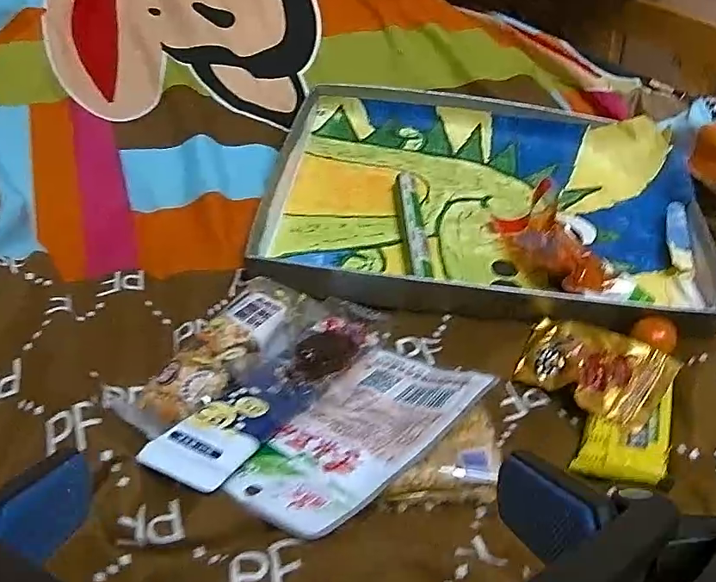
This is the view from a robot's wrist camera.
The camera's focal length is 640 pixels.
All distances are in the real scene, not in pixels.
If I drew a straight line from the point at 133,392 to the point at 314,529, how long would it be? A rough figure will do. Roughly 152 mm
Is it more than 200 mm from the camera to the point at 133,392? Yes
Of the point at 620,347 and the point at 314,529, which has the smaller depth? The point at 314,529
